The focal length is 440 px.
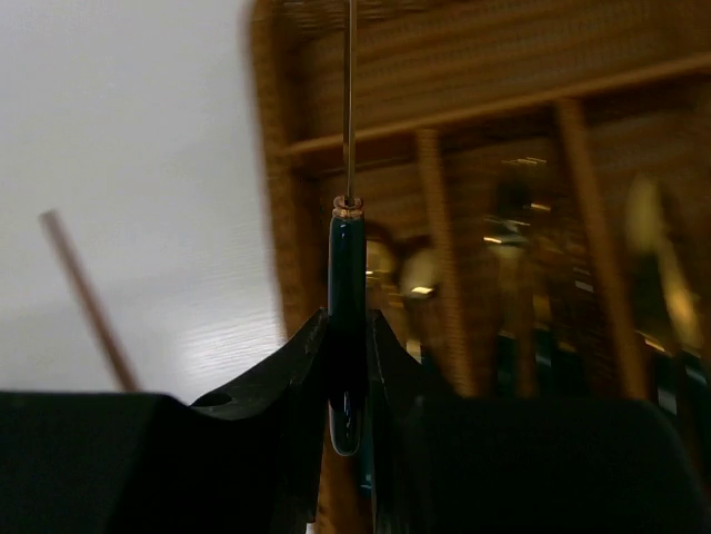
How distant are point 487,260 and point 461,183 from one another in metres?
0.058

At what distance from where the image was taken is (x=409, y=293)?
0.301m

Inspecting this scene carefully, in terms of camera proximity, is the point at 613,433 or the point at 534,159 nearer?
the point at 613,433

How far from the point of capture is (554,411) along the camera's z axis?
0.033m

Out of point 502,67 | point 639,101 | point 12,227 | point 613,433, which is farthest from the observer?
point 12,227

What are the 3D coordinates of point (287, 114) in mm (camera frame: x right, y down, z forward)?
(-53, -101, 294)

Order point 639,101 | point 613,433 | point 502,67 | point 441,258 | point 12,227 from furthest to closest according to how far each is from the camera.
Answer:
point 12,227, point 502,67, point 639,101, point 441,258, point 613,433

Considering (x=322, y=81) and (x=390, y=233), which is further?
(x=322, y=81)

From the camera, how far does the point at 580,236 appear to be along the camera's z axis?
289mm

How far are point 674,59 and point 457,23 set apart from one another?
0.149 m

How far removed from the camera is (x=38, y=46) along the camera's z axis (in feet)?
1.268

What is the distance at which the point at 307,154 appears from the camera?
276mm

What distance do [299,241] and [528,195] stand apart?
159mm

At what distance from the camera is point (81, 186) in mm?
365

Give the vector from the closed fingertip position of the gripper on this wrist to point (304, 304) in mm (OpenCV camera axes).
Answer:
(-31, 6, 119)

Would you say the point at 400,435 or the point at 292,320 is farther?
the point at 292,320

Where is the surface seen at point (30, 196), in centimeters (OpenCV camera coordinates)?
(-28.9, -5.8, 37.2)

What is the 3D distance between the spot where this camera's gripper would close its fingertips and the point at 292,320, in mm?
121

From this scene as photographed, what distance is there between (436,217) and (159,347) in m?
0.239

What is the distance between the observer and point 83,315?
0.353 meters

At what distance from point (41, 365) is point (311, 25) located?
346 mm

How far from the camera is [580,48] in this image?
0.990 ft

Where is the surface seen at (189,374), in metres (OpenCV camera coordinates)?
(-0.136, 0.085, 0.334)

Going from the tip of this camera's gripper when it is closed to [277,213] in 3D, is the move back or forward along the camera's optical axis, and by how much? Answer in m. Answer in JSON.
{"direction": "forward", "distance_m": 0.122}

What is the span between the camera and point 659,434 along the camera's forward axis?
3.3 centimetres

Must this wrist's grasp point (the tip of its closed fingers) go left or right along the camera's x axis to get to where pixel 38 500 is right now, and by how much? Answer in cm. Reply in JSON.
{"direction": "left", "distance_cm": 1.6}

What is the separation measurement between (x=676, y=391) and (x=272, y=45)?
0.344 meters
